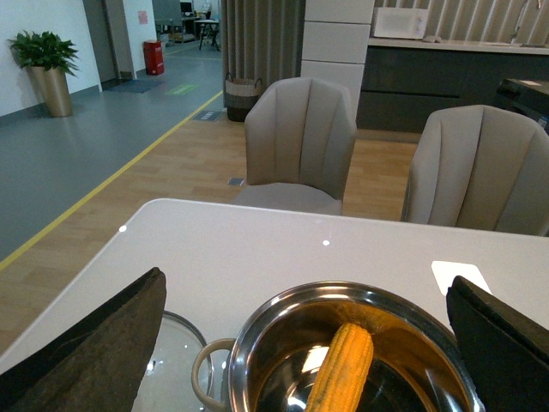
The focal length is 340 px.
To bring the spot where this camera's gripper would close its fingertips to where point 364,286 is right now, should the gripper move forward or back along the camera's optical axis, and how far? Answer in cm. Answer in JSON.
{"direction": "forward", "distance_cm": 30.2}

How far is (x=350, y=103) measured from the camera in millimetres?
1368

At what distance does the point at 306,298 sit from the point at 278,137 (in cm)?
120.9

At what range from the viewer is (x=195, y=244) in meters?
0.707

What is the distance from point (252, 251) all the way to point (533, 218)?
0.957m

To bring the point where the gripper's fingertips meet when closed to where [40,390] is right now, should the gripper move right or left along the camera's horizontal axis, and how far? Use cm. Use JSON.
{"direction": "left", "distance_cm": 4.8}

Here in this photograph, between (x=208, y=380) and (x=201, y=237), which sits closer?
(x=208, y=380)

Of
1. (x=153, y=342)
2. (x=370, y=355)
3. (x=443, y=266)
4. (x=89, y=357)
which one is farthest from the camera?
(x=443, y=266)

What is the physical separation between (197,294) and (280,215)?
30.1cm

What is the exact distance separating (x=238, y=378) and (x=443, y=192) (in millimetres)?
1053

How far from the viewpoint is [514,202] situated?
111.9 centimetres

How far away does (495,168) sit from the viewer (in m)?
1.113

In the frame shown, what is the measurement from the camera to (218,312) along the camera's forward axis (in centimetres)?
55.0

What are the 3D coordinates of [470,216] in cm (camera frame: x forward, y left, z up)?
(118.5, -68.5, -2.0)

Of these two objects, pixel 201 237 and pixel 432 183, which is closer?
pixel 201 237

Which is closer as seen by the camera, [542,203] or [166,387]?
[166,387]

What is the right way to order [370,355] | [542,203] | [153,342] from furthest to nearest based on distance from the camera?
[542,203], [370,355], [153,342]

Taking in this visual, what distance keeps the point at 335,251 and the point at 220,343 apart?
0.393 m

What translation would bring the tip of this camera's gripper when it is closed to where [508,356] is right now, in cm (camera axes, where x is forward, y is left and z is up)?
(-2.5, -4.4, -1.2)

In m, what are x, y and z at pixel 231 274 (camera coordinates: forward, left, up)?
(0.632, 0.079, -0.117)

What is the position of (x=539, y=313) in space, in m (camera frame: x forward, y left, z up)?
(0.573, -0.450, -0.174)

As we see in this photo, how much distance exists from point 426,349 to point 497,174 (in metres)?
0.982

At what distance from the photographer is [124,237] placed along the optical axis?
0.718 metres

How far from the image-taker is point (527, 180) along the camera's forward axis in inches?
42.36

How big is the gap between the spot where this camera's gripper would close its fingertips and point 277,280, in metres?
0.531

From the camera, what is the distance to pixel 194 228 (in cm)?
75.5

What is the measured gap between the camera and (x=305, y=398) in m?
0.388
